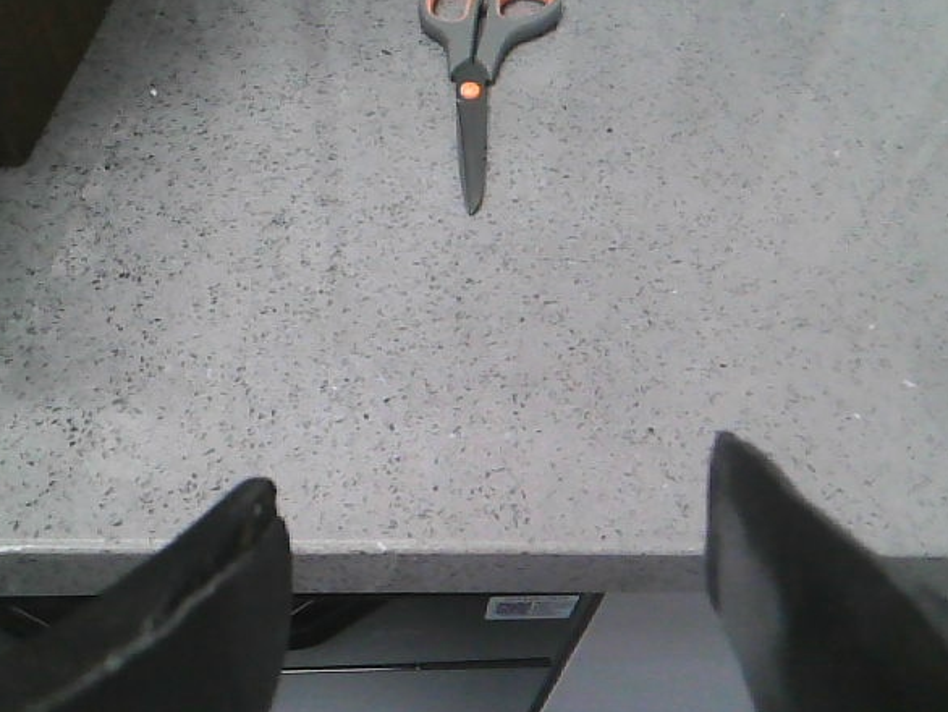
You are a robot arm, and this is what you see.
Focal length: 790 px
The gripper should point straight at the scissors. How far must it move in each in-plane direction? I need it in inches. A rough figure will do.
It needs 0 inches to the left and 2 inches up.
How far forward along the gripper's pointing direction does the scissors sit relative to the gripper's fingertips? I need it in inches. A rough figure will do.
14 inches.
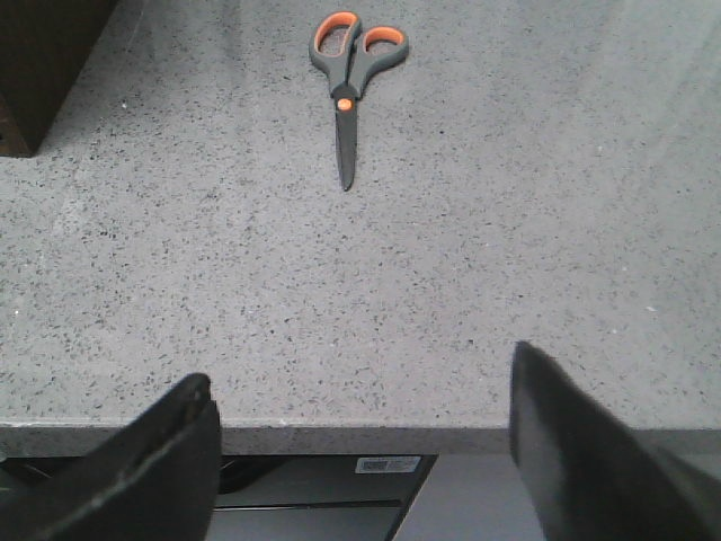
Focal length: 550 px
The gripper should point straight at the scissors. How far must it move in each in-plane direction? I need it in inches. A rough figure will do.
It needs 0 inches to the left and 2 inches up.
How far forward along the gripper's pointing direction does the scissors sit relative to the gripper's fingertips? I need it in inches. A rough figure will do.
14 inches.
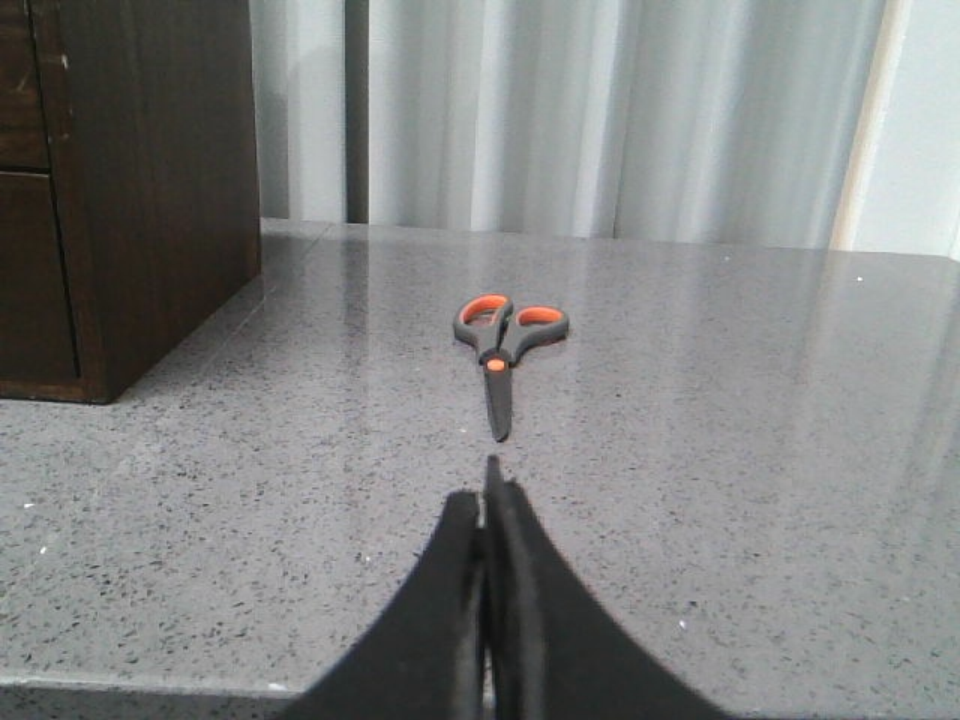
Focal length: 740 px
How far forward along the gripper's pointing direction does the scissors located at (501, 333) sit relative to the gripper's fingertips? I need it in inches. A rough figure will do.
14 inches.
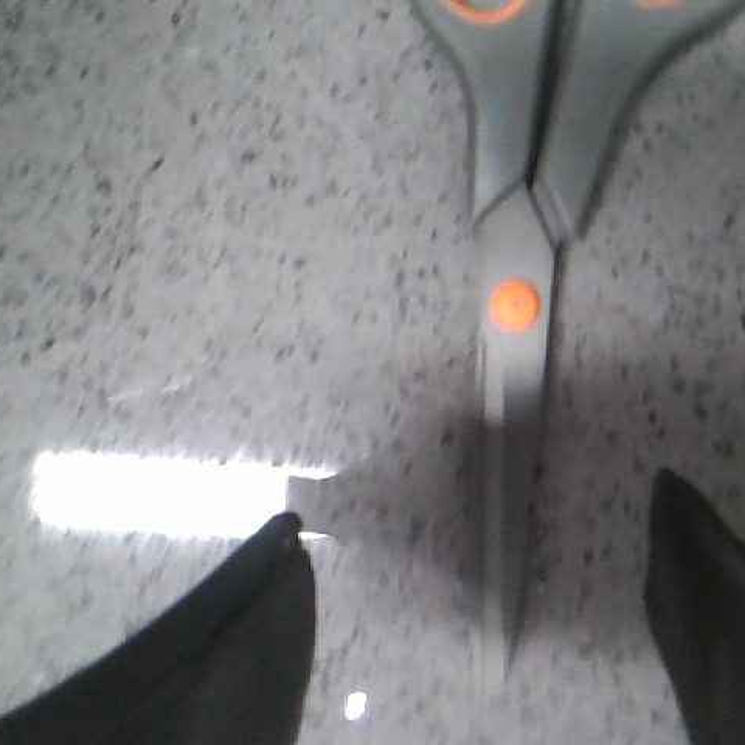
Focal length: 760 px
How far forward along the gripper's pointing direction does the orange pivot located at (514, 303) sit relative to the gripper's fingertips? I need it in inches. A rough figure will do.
2 inches.
